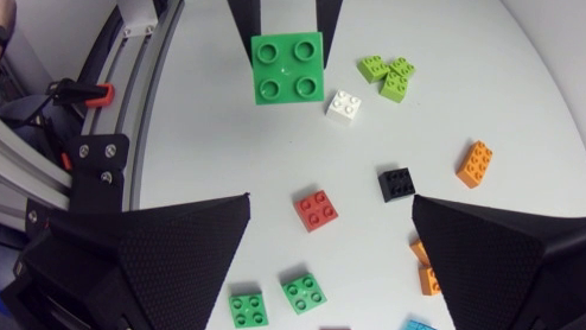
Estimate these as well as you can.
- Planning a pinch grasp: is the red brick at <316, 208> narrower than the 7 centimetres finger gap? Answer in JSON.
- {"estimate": true}
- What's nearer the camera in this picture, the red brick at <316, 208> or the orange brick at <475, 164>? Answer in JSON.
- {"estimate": "red brick"}
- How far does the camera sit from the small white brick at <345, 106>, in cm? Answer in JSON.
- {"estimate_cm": 31.8}
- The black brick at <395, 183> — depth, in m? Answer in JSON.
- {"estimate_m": 0.285}
